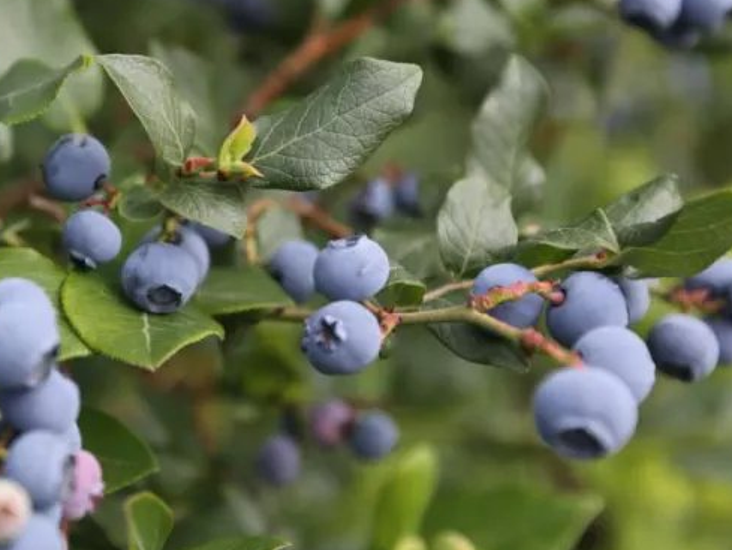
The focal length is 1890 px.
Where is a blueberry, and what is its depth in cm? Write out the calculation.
Pixel: (584, 412)
Edges: (532, 399), (635, 424)
Size in the image = sqrt((635 - 532)^2 + (424 - 399)^2) = 106 px
True size ≈ 1.5 cm
Depth = focal length * true size / size in the image = 1890 * 1.5 / 106 = 26.7 cm
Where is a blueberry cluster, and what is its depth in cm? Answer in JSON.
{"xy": [618, 351], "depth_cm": 27.6}
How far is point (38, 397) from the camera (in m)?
0.26
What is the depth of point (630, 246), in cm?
28.4
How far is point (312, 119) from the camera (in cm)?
29.2
